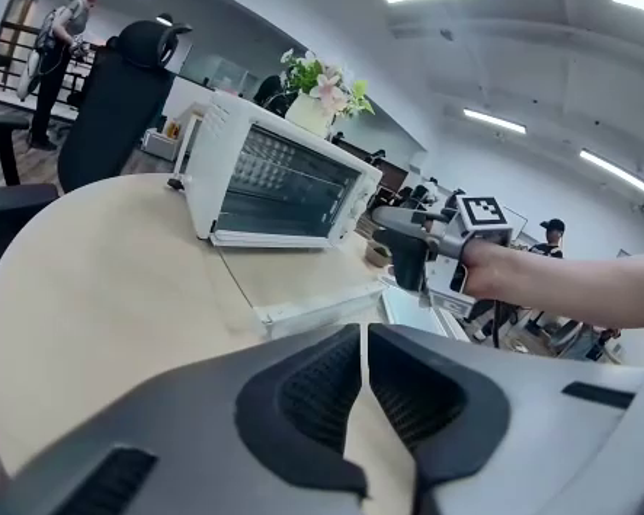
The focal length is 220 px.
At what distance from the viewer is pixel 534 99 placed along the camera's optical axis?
6.109 ft

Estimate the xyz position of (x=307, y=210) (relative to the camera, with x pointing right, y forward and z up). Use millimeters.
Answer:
(-48, 692, 148)

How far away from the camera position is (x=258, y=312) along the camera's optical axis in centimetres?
28.5

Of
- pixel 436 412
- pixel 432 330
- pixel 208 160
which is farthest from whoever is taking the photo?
pixel 432 330

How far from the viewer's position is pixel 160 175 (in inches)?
21.34

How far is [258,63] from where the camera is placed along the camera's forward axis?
2.921m

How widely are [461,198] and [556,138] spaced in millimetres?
4812

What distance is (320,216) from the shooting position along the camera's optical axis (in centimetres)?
64.9

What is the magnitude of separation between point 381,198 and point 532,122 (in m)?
3.664

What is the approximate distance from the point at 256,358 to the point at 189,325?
9.88 inches

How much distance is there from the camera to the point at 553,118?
187.3cm

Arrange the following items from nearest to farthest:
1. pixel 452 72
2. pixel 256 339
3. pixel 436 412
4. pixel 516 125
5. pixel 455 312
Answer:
pixel 436 412 < pixel 455 312 < pixel 256 339 < pixel 516 125 < pixel 452 72

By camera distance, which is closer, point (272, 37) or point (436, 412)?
point (436, 412)

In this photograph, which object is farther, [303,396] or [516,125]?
[516,125]

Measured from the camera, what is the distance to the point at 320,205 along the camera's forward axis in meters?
0.651

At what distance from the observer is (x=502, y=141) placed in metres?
3.311

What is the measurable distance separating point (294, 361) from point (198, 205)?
42.6 centimetres

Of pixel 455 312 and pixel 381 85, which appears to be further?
pixel 381 85

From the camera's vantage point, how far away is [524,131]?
2.165m

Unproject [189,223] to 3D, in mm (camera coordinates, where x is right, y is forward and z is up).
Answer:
(-285, 448, 64)

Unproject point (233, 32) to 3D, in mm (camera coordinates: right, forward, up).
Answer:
(-1632, 2388, 3443)

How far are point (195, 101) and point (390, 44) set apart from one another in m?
3.309

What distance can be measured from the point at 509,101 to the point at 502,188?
1.802 metres
